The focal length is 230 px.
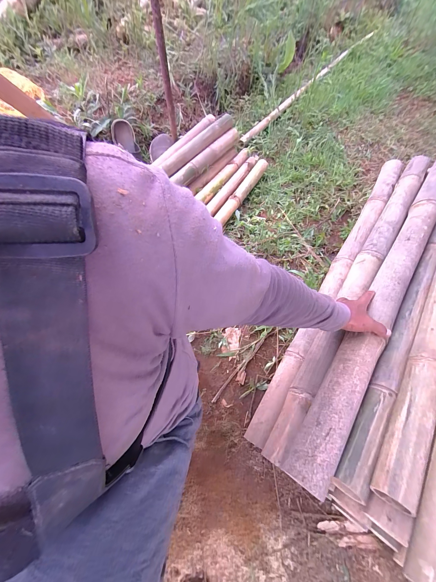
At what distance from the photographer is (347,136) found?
1304mm

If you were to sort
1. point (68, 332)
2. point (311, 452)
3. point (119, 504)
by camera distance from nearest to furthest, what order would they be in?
point (68, 332), point (119, 504), point (311, 452)

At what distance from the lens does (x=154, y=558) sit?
0.853ft

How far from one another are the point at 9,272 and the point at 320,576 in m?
0.77

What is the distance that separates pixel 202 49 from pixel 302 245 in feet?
3.87

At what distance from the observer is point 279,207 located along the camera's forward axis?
3.126 ft

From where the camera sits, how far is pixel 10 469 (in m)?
0.14

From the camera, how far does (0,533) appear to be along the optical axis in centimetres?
13.9

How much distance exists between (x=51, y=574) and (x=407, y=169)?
138.3 cm

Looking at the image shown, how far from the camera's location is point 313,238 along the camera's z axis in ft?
2.82

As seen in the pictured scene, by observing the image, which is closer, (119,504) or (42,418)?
(42,418)

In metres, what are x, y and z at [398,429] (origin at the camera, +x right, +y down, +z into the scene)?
(0.305, 0.232, 0.386)

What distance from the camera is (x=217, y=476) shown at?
54.7cm

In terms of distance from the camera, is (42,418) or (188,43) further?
(188,43)

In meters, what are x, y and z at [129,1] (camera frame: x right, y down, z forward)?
(-0.426, -1.398, 1.107)

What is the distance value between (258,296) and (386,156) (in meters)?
1.47

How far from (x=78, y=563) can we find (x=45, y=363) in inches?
9.92

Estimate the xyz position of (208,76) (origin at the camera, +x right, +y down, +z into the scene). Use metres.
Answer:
(-0.048, -1.106, 1.183)

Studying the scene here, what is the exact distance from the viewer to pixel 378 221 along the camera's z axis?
2.533 ft

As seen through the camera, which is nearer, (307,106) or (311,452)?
(311,452)

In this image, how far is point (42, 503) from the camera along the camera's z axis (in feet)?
0.46

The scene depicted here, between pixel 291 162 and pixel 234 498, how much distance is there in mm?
1267

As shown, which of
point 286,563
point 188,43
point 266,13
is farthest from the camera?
point 188,43
